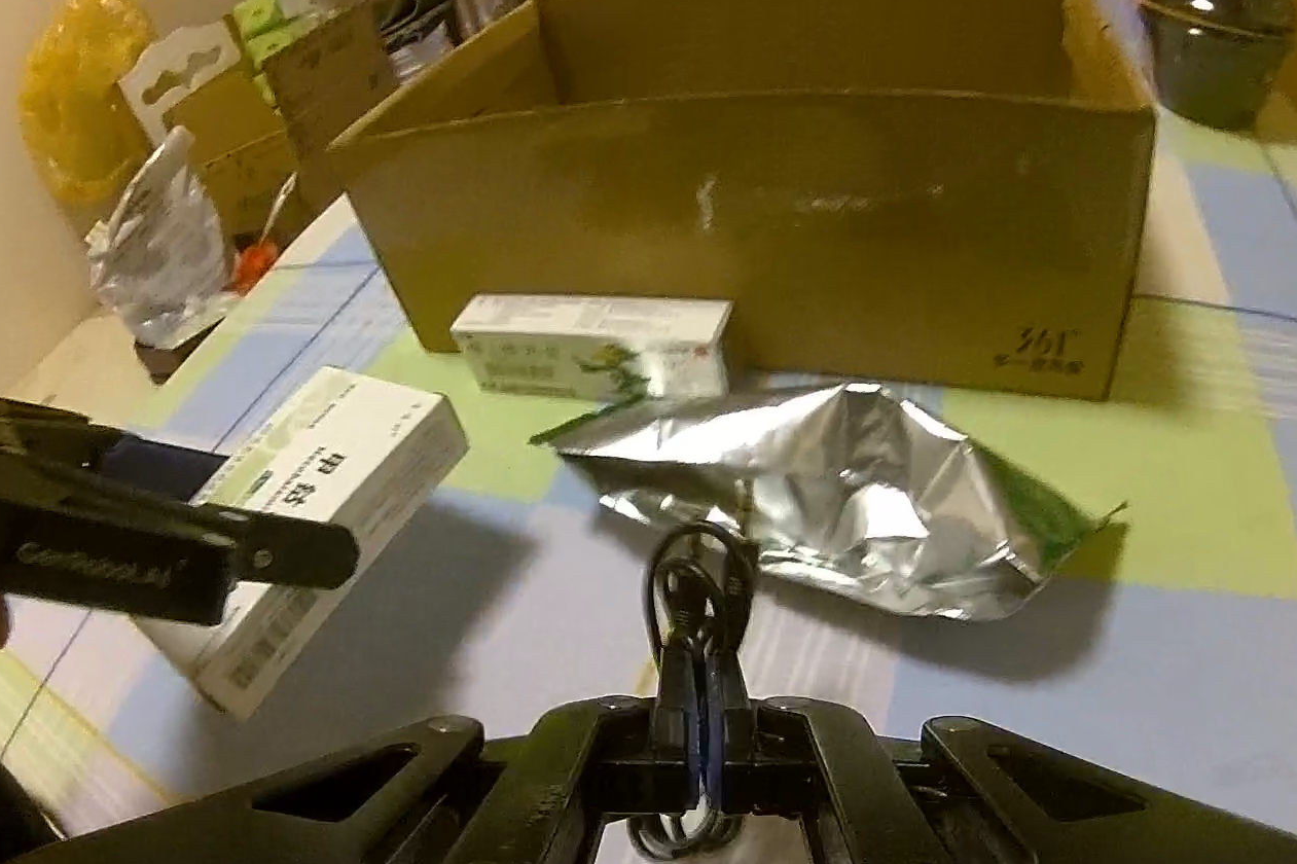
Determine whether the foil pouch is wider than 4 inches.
No.

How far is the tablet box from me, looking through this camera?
The tablet box sits about 9.0 inches away.

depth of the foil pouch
Approximately 9.2 inches.

